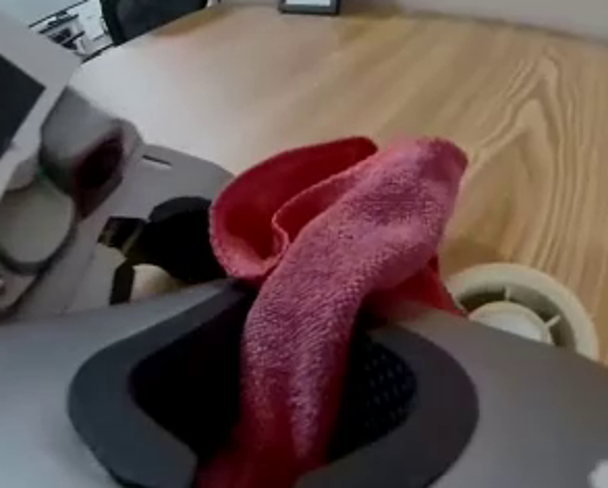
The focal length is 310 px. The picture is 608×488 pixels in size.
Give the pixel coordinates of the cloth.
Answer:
(333,256)

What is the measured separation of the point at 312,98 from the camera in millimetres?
303

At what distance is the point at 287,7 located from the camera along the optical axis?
50.1cm

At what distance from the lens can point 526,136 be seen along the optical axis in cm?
21.7

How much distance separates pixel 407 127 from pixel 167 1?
0.951 meters

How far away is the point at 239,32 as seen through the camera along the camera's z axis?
485mm

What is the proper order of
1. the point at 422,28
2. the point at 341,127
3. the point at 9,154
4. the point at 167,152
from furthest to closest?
the point at 422,28 → the point at 341,127 → the point at 167,152 → the point at 9,154

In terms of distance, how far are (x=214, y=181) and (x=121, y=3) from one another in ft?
2.961

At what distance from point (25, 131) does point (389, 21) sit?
513 millimetres

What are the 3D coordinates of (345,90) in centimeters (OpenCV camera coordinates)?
(4.6, -15.9, 30.2)

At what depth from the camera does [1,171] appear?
2.30 inches

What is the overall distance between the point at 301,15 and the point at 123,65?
38.4 centimetres

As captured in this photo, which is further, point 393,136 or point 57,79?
point 393,136

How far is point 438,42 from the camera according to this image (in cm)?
33.3

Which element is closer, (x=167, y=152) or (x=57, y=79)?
(x=57, y=79)

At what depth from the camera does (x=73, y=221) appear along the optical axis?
0.086 meters

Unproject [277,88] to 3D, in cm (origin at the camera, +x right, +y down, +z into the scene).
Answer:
(-3.1, -17.8, 33.0)

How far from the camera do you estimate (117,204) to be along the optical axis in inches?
4.28
